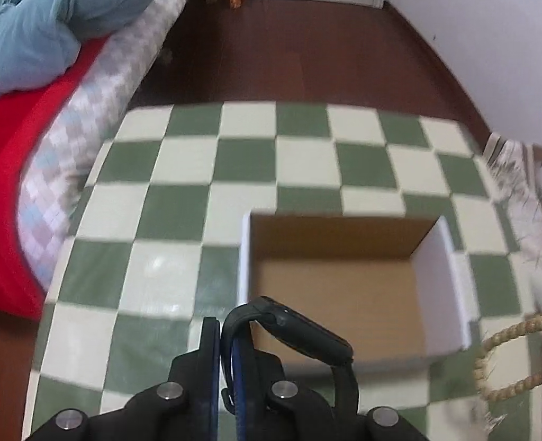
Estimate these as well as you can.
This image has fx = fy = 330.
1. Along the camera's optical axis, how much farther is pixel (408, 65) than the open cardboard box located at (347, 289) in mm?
1138
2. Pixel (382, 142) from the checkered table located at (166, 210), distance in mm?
298
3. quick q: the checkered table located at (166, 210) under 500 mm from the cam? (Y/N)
Y
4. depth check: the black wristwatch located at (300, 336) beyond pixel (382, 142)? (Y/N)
N
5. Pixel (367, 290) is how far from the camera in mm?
306
